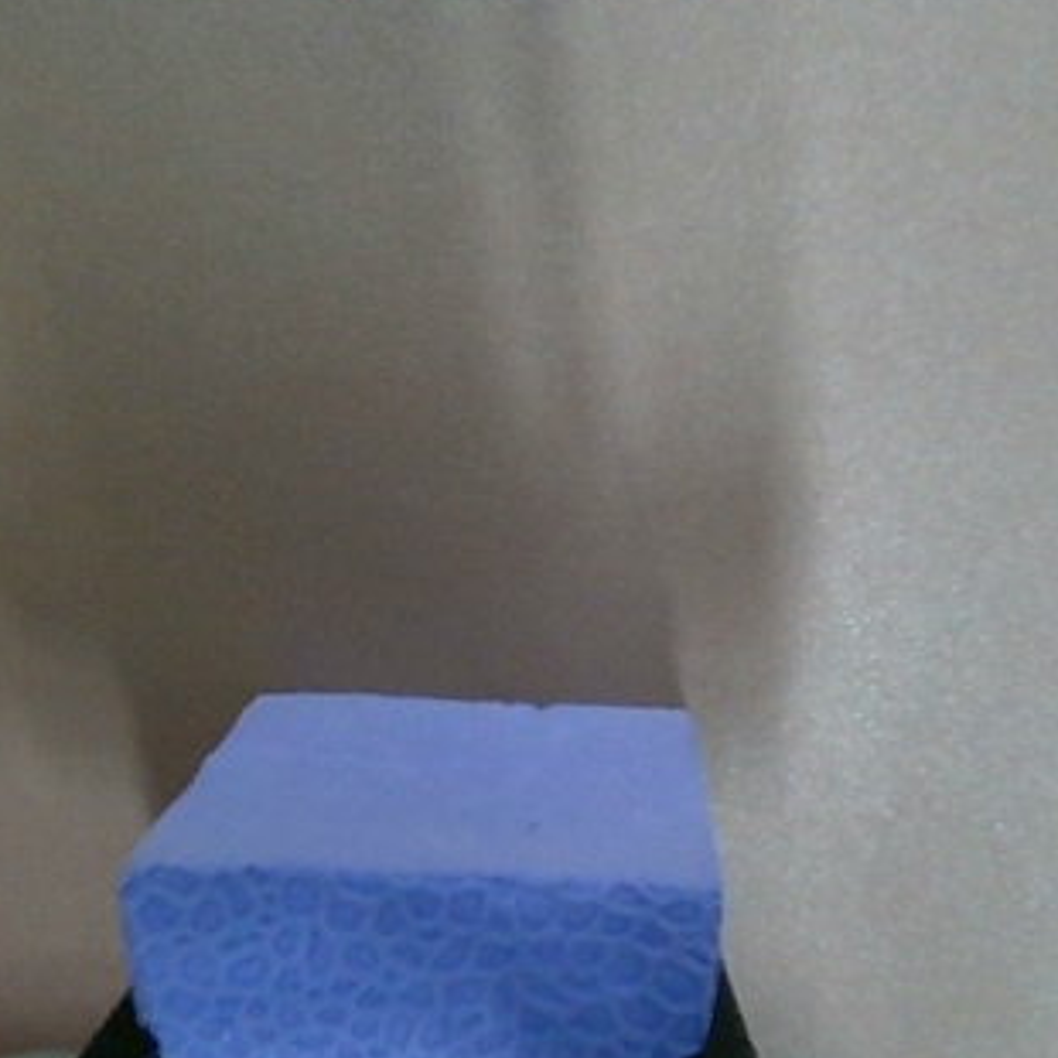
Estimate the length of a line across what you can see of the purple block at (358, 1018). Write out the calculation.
True size: about 5.5 cm
Edge pixels: (145, 1018), (708, 1018)
Size in pixels = 708 - 145 = 563 px
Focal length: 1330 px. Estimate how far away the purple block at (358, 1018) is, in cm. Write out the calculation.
Depth = focal length * true size / size in pixels = 1330 * 5.5 / 563 = 13.0 cm
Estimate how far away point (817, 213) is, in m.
0.16
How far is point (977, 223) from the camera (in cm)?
16.1
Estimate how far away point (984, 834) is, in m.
0.18
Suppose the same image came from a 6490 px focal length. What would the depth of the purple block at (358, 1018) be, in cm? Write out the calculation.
Depth = focal length * true size / size in pixels = 6490 * 5.5 / 563 = 63.4 cm
